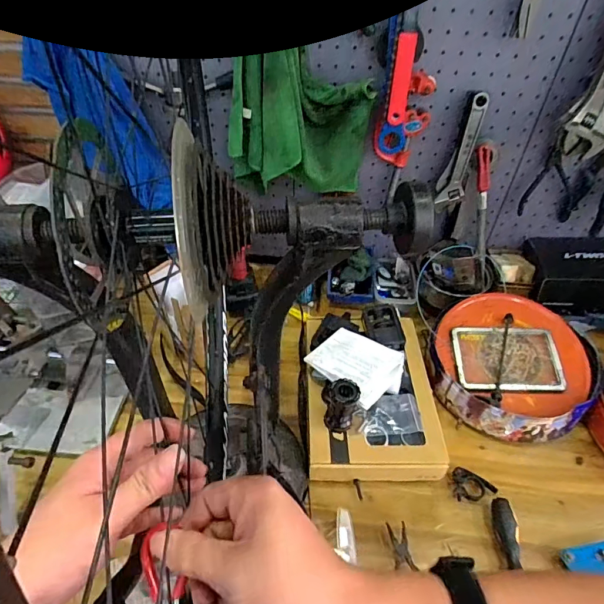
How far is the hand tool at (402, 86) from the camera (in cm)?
73.5
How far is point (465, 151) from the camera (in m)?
0.780
